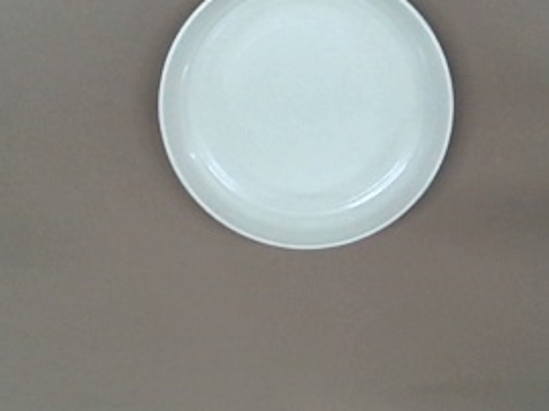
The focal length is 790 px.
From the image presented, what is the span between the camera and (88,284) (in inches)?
24.10

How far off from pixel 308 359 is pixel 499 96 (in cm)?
24.9

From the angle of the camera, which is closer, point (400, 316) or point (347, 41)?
point (347, 41)

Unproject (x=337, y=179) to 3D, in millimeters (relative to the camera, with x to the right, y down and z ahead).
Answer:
(45, -19, 563)

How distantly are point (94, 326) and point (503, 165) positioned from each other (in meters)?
0.34

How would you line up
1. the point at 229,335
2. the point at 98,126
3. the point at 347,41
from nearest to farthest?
1. the point at 347,41
2. the point at 98,126
3. the point at 229,335

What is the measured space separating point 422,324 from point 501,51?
0.703 ft

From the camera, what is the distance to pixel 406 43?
0.52 meters

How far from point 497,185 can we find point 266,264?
179 mm

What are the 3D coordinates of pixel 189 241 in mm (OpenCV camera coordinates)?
(-64, 27, 593)

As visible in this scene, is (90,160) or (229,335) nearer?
(90,160)

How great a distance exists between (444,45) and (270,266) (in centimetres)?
20.6

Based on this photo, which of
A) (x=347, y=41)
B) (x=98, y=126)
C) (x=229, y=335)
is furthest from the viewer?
(x=229, y=335)

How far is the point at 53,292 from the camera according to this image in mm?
616

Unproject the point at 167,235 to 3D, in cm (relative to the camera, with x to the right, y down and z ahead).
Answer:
(-8.0, 2.2, 59.2)

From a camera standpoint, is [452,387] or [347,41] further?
[452,387]

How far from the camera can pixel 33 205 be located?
59.2cm

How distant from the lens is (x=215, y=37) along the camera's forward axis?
1.731 ft

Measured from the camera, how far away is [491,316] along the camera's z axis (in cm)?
59.5

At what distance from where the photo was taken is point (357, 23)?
519mm

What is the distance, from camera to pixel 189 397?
641 millimetres

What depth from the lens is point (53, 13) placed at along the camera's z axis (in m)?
0.54

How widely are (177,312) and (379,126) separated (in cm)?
21.4
